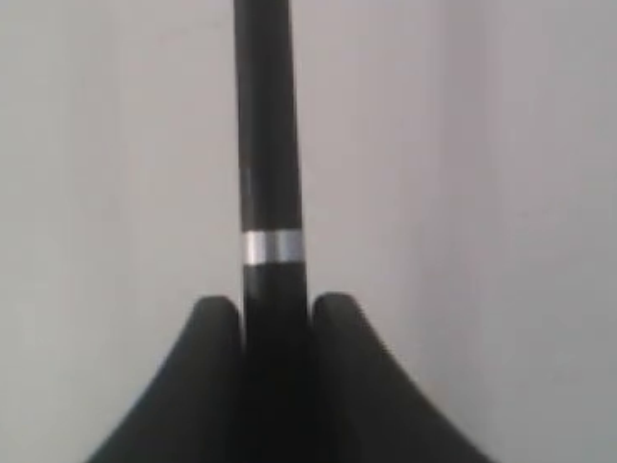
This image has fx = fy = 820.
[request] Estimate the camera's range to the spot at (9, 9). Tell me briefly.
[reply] Relative to the camera, the spot at (9, 9) sits at a depth of 196 mm.
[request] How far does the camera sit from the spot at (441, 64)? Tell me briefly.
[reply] In this image, the depth of the spot at (441, 64) is roughly 179 mm.
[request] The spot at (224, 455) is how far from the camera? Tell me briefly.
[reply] The camera is separated from the spot at (224, 455) by 82 mm.
